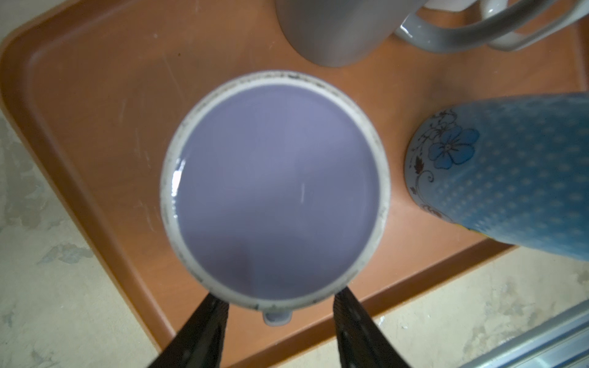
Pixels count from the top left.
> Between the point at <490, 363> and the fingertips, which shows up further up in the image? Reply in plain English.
In the image, the fingertips appear further up.
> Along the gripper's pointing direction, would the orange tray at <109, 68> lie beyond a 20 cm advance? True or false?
false
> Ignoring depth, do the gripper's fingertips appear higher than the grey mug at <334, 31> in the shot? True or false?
False.
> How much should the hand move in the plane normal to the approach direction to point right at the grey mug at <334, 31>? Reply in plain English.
2.7 cm to the right and 10.3 cm up should do it.
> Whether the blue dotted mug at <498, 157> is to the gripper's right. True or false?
true
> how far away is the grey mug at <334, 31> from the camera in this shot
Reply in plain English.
About 10.3 cm from the camera.
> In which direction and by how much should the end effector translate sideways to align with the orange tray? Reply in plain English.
Around 11.2 cm to the left.
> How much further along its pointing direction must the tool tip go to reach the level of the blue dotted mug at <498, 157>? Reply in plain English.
Around 2.8 cm to go.
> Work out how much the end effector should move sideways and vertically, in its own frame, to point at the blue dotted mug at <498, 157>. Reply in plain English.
To center the blue dotted mug at <498, 157> on the tool axis, the gripper moves 10.3 cm to the right and 5.2 cm up.
